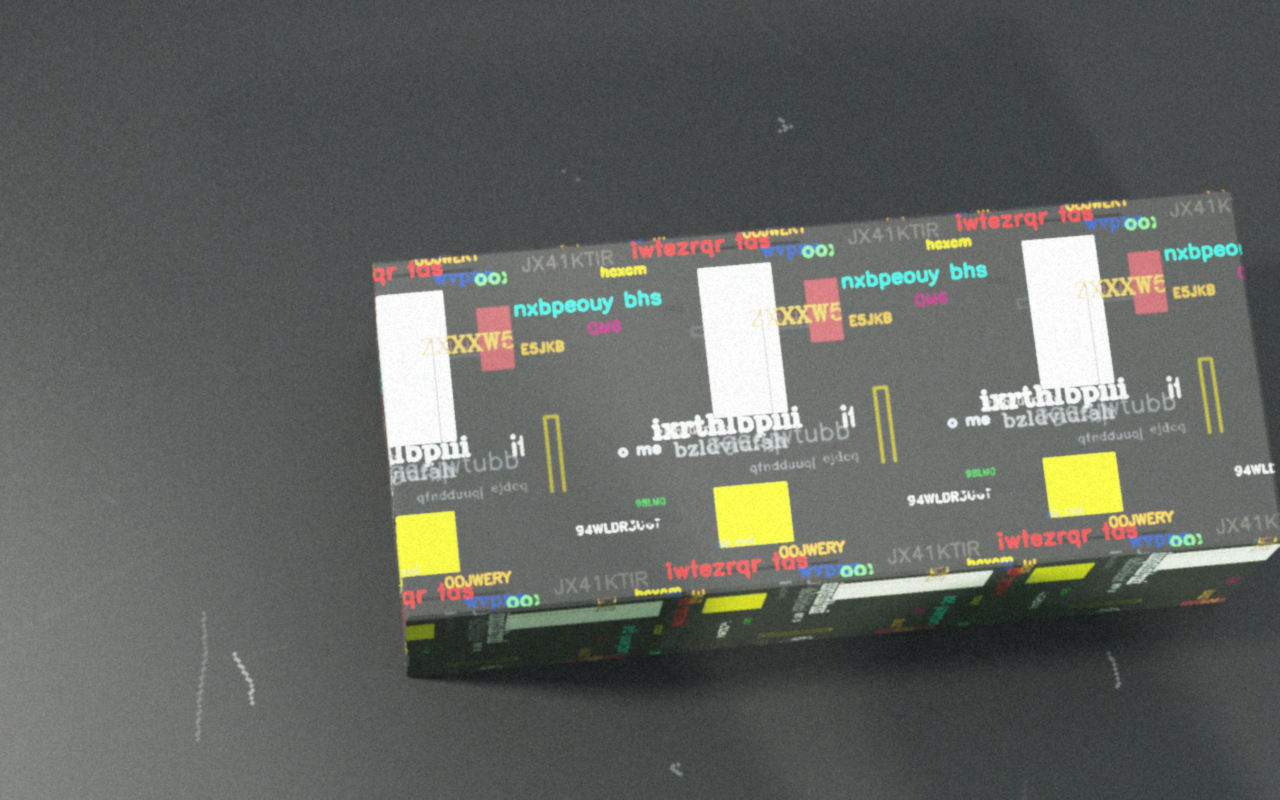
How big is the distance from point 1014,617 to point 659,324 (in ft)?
0.373

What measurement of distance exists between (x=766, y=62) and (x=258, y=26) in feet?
0.386

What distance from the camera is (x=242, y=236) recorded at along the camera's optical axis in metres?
0.868

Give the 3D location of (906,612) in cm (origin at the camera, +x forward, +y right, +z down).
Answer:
(83.1, 5.8, 4.6)

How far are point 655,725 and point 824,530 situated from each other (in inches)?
3.07

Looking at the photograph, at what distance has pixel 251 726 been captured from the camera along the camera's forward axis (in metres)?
0.840

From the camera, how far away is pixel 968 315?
80.5 centimetres

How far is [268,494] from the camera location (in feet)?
2.800

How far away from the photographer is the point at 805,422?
2.616ft

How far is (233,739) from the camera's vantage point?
839 mm

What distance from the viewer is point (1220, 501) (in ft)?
2.618

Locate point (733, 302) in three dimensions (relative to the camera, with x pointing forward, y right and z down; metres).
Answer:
(0.803, 0.020, -0.021)

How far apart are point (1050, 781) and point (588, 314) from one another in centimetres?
15.2

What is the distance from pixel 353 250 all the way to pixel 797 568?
0.471 feet

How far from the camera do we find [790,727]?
0.847 m

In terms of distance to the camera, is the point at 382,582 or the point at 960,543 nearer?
the point at 960,543

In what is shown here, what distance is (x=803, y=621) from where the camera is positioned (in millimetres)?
829

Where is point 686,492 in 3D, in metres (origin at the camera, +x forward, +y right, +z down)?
(0.792, 0.010, 0.019)

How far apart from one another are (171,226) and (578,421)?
12.7cm

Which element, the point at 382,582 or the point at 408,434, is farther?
the point at 382,582
